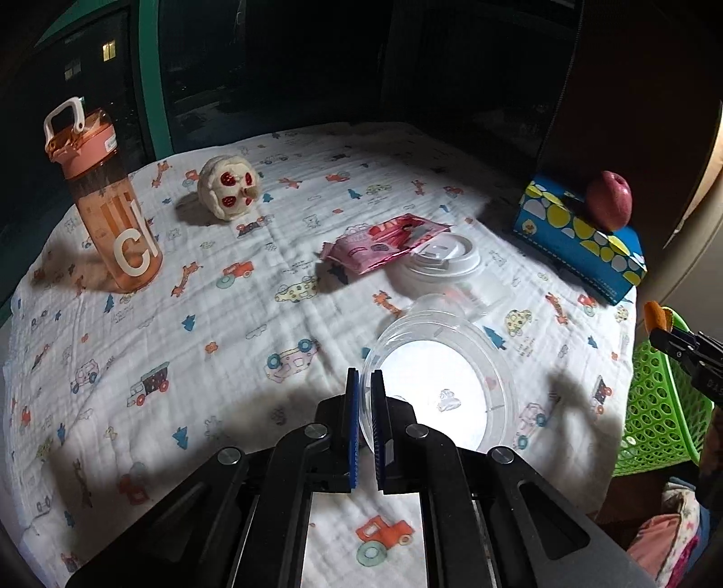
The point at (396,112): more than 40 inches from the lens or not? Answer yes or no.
no
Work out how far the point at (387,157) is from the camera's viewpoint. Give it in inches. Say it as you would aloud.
twenty inches
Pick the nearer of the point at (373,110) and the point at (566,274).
the point at (566,274)
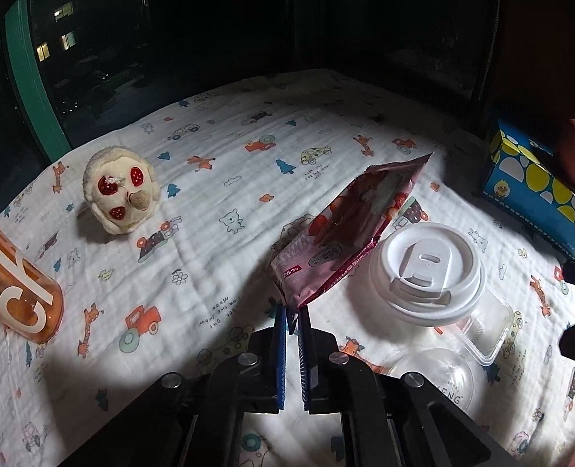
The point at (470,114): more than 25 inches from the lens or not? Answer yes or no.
no
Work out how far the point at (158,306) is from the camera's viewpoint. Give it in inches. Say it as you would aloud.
seven inches
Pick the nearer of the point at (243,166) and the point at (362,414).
the point at (362,414)
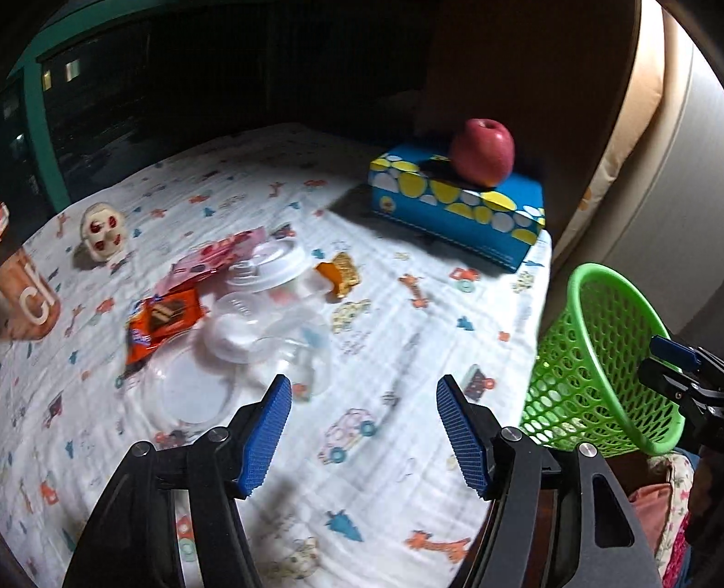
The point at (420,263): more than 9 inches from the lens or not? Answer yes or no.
yes
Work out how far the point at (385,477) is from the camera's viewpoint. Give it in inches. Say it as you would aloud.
seven inches
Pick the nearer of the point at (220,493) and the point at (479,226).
the point at (220,493)
